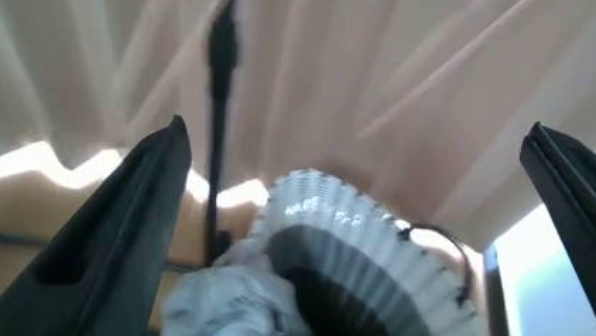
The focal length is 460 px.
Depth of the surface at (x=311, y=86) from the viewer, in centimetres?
92.0 cm

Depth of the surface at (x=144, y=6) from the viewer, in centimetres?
76.4 cm

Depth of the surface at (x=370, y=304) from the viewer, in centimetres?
89.3 cm

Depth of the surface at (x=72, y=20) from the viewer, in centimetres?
79.3 cm

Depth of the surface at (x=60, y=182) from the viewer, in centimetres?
109.9 cm

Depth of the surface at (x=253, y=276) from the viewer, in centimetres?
61.2 cm

